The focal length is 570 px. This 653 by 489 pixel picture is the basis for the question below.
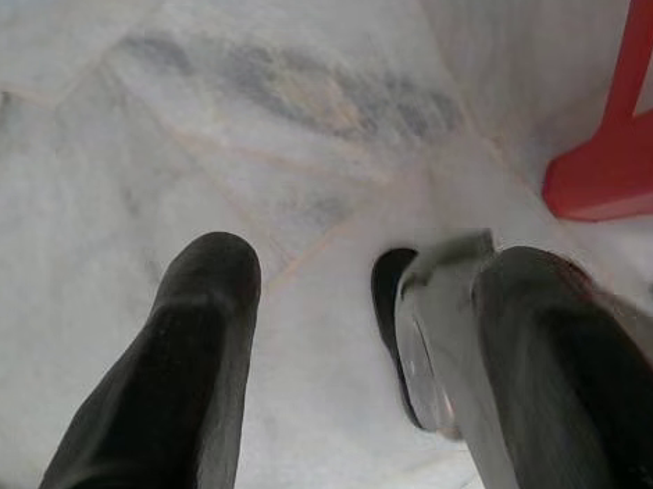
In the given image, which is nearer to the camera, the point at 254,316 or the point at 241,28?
the point at 254,316

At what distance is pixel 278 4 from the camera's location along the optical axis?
0.624 m

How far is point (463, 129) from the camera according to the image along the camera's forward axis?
612 millimetres

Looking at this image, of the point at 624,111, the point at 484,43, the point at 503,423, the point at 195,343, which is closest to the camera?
the point at 195,343

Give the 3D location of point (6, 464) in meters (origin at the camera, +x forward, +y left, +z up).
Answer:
(0.664, 0.381, -0.262)

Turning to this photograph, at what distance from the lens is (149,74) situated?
25.07 inches

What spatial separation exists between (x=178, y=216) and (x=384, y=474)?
0.373m

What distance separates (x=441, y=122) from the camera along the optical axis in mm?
613

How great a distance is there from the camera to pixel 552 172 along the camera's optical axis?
59.0cm

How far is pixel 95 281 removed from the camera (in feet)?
2.132

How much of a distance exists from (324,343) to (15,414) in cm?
37.7

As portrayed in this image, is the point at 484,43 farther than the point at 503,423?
Yes

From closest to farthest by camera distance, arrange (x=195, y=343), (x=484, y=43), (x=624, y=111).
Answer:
1. (x=195, y=343)
2. (x=624, y=111)
3. (x=484, y=43)

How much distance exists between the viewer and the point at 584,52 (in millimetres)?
600

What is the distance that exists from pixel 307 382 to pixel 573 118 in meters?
0.409

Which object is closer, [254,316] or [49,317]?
[254,316]

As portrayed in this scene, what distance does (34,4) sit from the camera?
645 mm

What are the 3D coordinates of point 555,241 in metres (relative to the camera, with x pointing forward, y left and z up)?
(0.607, -0.247, 0.003)

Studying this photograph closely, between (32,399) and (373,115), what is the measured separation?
0.514 metres

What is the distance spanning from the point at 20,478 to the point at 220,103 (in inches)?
19.73

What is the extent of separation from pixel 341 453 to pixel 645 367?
23.75 inches

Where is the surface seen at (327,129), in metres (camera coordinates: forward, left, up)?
(0.623, -0.001, 0.126)

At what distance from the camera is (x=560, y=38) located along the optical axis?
1.974ft
